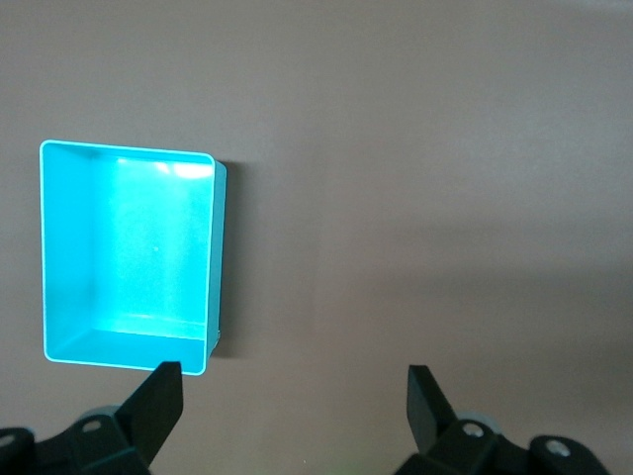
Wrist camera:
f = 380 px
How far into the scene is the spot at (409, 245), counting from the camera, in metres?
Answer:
Estimated at 0.631 m.
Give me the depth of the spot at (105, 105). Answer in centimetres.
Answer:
It's roughly 60.6 cm from the lens.
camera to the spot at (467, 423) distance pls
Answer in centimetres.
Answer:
Roughly 11.0 cm.
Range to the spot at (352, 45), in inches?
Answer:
The depth is 23.1 in.
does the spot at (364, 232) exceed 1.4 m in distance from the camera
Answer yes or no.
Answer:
no
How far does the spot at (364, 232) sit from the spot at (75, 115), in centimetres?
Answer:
~50.1 cm
